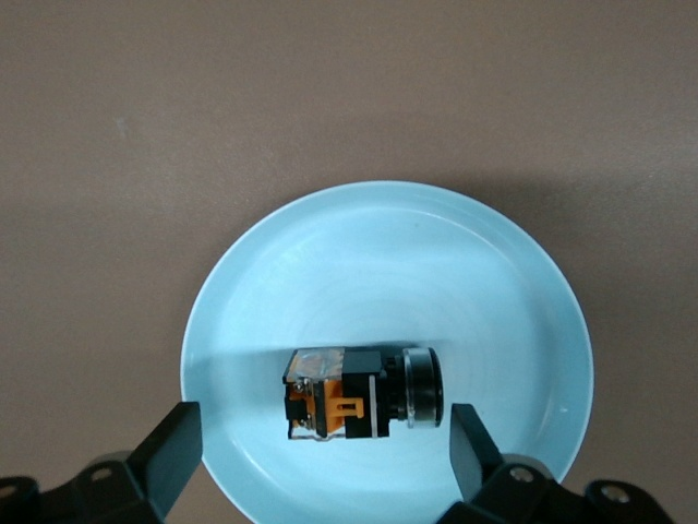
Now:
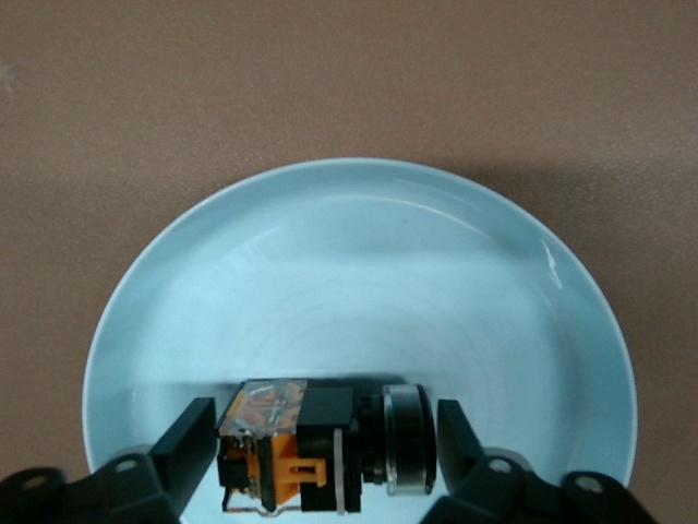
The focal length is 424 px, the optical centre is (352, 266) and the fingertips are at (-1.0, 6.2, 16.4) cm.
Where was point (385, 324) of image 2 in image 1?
[403, 304]
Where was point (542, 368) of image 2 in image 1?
[524, 335]
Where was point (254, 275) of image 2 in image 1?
[304, 269]
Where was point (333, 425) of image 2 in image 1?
[368, 372]
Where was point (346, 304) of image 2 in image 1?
[373, 288]
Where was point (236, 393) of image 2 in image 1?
[292, 357]
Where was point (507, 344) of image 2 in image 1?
[496, 317]
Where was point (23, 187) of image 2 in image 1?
[130, 206]
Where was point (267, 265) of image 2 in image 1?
[313, 261]
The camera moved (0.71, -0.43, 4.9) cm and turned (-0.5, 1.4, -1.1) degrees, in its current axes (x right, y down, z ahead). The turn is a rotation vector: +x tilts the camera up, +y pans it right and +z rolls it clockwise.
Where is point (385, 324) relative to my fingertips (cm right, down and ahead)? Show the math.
In image 1: (403, 304)
Lens distortion: small
Without the rotation = (403, 304) rotated by (0.5, -1.4, 1.1) degrees = (392, 301)
Parallax in y = 301 - 324 = -23 px
Pixels from centre = 301 - 266 = 35 px
Depth = (focal length × move down - pixels from centre × move ahead) / parallax = (424 × (-0.43) - 35 × 4.9) / (-23) = (-182.32 - 171.5) / (-23) = -353.82 / (-23) = 15.4 cm
Right of the camera = (x - centre x) × depth / focal length = (385 - 352) × 15.4 / 424 = 1.2 cm
Down from the camera = (y - centre y) × depth / focal length = (324 - 266) × 15.4 / 424 = 2.1 cm
Offset = (right, down, depth) - fingertips = (1.2, 2.1, 15.4) - (-1.0, 6.2, 16.4) = (2.2, -4.1, -1.0) cm
Between the fingers? no
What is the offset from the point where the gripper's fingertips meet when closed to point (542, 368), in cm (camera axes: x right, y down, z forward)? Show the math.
In image 1: (524, 335)
Lens distortion: small
Without the rotation = (524, 335) rotated by (0.5, -1.4, 1.1) degrees = (511, 334)
Parallax in y = 334 - 368 = -34 px
Pixels from centre = 334 - 266 = 68 px
Depth = (focal length × move down - pixels from centre × move ahead) / parallax = (424 × (-0.43) - 68 × 4.9) / (-34) = (-182.32 - 333.2) / (-34) = -515.52 / (-34) = 15.2 cm
Right of the camera = (x - centre x) × depth / focal length = (542 - 352) × 15.2 / 424 = 6.8 cm
Down from the camera = (y - centre y) × depth / focal length = (368 - 266) × 15.2 / 424 = 3.7 cm
Offset = (right, down, depth) - fingertips = (6.8, 3.7, 15.2) - (-1.0, 6.2, 16.4) = (7.8, -2.5, -1.2) cm
Between the fingers? no
